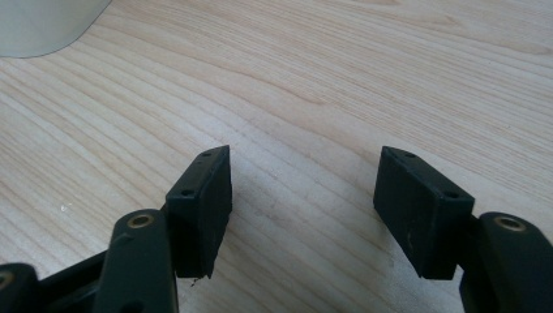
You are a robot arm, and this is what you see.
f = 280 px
- How far does the camera sit from the surface at (322, 73)? In mm, please.
- roughly 144 mm
- How far does the camera sit from the table at (339, 78)? In mm, please.
- roughly 142 mm
- How far does the camera sit from the surface at (90, 110)? In mm, please.
- roughly 134 mm
- How far does the camera sit from the surface at (213, 90)? In mm, please.
- roughly 139 mm
- How far does the camera sit from the surface at (408, 82)? In mm, please.
- roughly 140 mm
- How far does the camera sit from the surface at (376, 60)? In mm, please.
- roughly 148 mm
